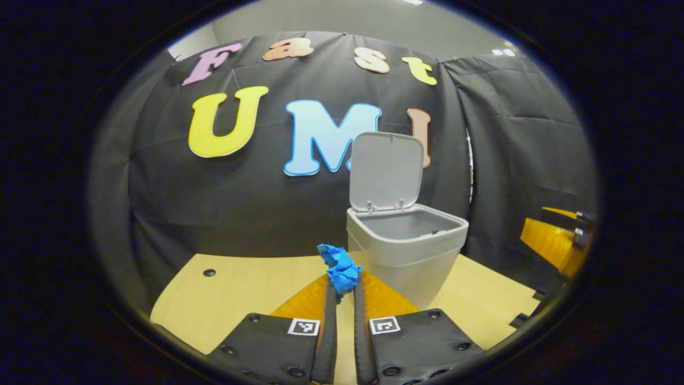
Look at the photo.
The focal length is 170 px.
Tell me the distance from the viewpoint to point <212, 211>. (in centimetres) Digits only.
51.9
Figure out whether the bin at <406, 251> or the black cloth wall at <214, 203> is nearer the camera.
bin
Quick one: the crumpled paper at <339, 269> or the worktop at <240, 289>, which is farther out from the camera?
worktop
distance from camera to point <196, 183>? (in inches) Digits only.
18.9
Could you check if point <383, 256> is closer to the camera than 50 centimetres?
Yep
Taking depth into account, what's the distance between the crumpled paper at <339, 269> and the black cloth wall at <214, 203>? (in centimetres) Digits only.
62.0
